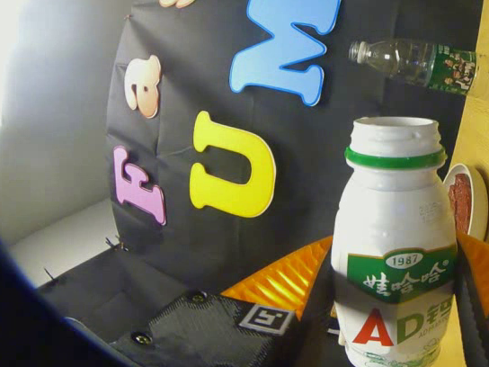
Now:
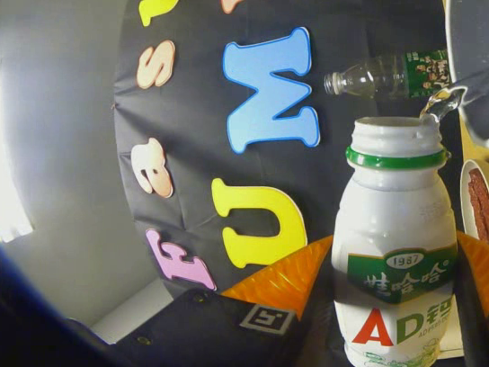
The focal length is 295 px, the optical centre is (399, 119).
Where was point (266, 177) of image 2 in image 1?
[253, 123]
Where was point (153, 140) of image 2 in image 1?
[154, 58]
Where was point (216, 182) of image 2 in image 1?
[202, 114]
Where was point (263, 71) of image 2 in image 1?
[285, 20]
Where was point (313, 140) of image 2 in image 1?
[312, 99]
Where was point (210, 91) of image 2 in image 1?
[227, 25]
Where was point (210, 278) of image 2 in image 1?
[163, 211]
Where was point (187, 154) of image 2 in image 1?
[183, 79]
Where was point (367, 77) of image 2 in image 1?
[393, 55]
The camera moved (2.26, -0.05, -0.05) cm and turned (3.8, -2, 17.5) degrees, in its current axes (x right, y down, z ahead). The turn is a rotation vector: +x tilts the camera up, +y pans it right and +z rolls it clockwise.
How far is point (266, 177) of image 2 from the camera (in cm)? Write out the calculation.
In image 1: (253, 123)
Lens distortion: too large to triangulate
Depth ≈ 76.8 cm
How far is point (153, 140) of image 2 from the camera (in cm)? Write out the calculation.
In image 1: (154, 58)
Lens distortion: too large to triangulate
Depth ≈ 78.3 cm
